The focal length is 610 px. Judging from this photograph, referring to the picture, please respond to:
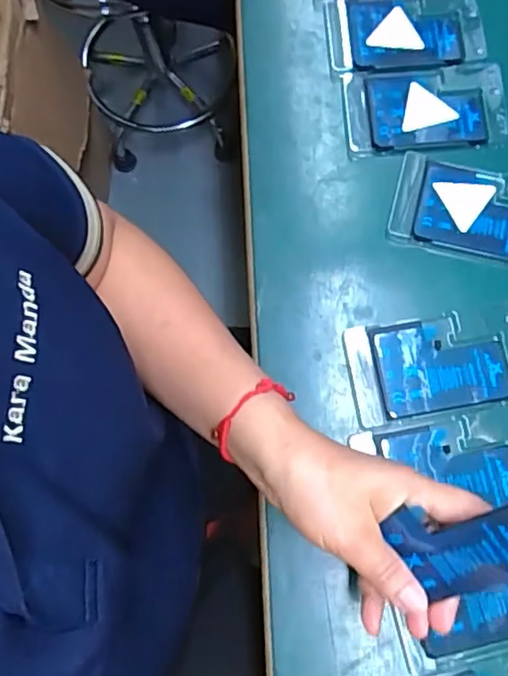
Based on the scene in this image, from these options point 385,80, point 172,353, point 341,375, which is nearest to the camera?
point 172,353

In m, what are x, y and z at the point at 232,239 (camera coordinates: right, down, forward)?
(-0.045, -0.216, 1.333)

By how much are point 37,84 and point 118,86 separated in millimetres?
417

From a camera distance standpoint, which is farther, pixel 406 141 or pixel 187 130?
pixel 187 130

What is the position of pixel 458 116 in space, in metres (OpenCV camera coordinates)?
(0.162, -0.175, 0.469)

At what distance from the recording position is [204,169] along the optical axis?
4.235 ft

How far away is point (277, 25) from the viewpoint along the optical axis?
0.515 m

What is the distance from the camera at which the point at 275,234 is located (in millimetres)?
476

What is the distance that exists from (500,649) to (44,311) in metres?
0.341

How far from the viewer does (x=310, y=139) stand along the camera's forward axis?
0.487m

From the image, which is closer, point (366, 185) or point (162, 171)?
point (366, 185)

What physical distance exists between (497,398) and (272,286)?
18.1 centimetres

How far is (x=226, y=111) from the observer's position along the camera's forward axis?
1196mm

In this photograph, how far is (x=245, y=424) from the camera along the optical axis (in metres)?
0.352

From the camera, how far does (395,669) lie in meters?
0.386

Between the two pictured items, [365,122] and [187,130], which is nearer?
[365,122]

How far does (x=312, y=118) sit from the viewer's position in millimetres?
492

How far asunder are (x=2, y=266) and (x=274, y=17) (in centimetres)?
37.7

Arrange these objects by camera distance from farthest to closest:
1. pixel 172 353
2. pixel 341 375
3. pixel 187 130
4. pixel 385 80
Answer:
pixel 187 130
pixel 385 80
pixel 341 375
pixel 172 353

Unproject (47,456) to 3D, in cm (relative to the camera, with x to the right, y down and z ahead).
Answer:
(-8.6, 4.9, 26.3)

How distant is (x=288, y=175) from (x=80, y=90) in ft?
2.230

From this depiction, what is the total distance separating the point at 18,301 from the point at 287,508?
0.171m

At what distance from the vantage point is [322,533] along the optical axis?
1.037ft
